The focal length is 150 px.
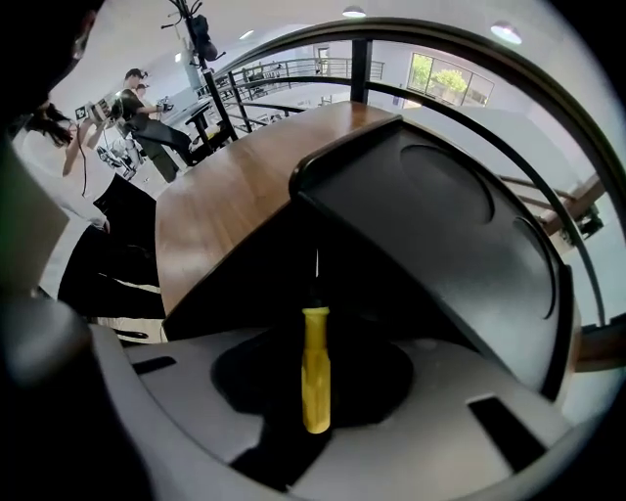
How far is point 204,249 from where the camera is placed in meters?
0.150

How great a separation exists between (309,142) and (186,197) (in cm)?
24.4

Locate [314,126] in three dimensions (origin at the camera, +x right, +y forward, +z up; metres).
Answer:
(-0.001, 0.270, 0.260)

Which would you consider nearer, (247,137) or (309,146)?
(309,146)

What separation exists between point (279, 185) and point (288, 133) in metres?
0.180

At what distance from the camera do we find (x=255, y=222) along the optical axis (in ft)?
0.512

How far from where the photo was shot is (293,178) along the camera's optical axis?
3.97 inches

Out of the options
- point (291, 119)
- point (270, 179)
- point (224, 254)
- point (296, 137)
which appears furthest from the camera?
point (291, 119)

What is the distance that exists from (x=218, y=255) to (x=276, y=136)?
0.891 feet

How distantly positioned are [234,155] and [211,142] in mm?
1466

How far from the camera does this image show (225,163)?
23.8 centimetres

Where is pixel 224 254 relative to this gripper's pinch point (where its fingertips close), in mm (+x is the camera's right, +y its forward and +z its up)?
(-89, 36, 44)

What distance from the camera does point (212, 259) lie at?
0.142 meters

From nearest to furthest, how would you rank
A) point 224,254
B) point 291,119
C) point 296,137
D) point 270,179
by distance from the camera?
1. point 224,254
2. point 270,179
3. point 296,137
4. point 291,119

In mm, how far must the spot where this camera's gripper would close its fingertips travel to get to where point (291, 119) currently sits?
430

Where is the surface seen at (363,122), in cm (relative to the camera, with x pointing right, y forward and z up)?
(11.0, 26.9, 28.0)

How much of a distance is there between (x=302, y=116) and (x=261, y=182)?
278 mm

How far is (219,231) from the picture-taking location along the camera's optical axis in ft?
0.519

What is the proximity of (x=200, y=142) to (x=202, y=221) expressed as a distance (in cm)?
171.6

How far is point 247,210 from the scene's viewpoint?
0.547ft

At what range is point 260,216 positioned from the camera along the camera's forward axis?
0.522 feet

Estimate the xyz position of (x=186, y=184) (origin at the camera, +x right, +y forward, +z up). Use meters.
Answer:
(-0.262, 0.233, 0.127)

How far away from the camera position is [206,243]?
0.153m

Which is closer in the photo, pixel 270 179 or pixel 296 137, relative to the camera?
pixel 270 179
